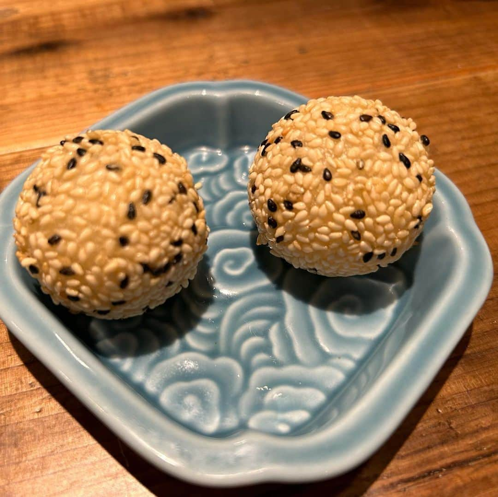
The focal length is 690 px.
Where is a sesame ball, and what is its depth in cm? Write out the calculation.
Position in the image: (110, 224)
Edges: (16, 206), (206, 242)
Size in the image = √((206 - 16)² + (242 - 206)²) = 193 px
Actual size ≈ 4.5 cm
Depth = focal length · actual size / size in the image = 690 · 4.5 / 193 = 16.1 cm
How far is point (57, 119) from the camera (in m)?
0.23
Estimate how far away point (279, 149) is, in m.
0.17
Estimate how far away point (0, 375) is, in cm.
17.5
